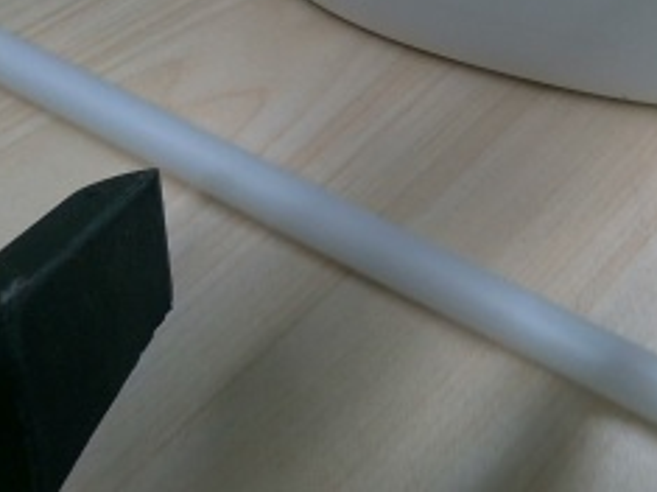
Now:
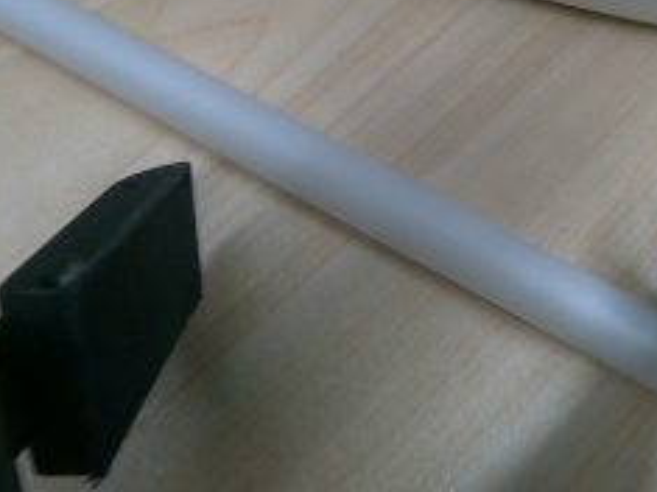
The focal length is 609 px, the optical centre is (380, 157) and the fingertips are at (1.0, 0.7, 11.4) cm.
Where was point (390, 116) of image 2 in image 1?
[374, 173]
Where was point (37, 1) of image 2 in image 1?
[63, 73]
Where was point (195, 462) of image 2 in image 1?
[209, 477]
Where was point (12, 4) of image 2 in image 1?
[45, 79]
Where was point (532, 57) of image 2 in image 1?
[494, 123]
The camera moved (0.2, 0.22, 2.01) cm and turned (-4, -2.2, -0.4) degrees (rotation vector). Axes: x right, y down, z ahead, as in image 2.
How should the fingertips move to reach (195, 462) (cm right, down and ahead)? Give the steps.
In image 1: (209, 477)
Lens distortion: small
With the camera's turn undone = (209, 477) rotated by (4, 2.2, 0.4) degrees = (237, 421)
Shift in x = 237 - 195 = 42 px
Pixels from centre = 237 - 380 = -143 px
Depth = (focal length * move right - pixels from centre * move ahead) / shift = (609 * 0.2 - (-143) * 2.01) / 42 = (121.8 - (-287.43)) / 42 = 409.23 / 42 = 9.7 cm
Right of the camera = (x - centre x) * depth / focal length = (195 - 380) * 9.7 / 609 = -2.9 cm
Down from the camera = (y - centre y) * depth / focal length = (462 - 157) * 9.7 / 609 = 4.9 cm
From the fingertips = (right, down, depth) - fingertips = (-2.9, 4.9, 9.7) - (1.0, 0.7, 11.4) = (-3.9, 4.2, -1.7) cm
Between the fingers? no
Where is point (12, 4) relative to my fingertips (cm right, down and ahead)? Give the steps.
In image 1: (45, 79)
Lens distortion: small
With the camera's turn undone = (45, 79) rotated by (4, 2.2, 0.4) degrees = (72, 35)
Shift in x = 72 - 12 = 60 px
Pixels from centre = 72 - 380 = -308 px
Depth = (focal length * move right - pixels from centre * move ahead) / shift = (609 * 0.2 - (-308) * 2.01) / 60 = (121.8 - (-619.08)) / 60 = 740.88 / 60 = 12.3 cm
Right of the camera = (x - centre x) * depth / focal length = (12 - 380) * 12.3 / 609 = -7.4 cm
Down from the camera = (y - centre y) * depth / focal length = (4 - 157) * 12.3 / 609 = -3.1 cm
From the fingertips = (right, down, depth) - fingertips = (-7.4, -3.1, 12.3) - (1.0, 0.7, 11.4) = (-8.4, -3.8, 0.9) cm
Between the fingers? no
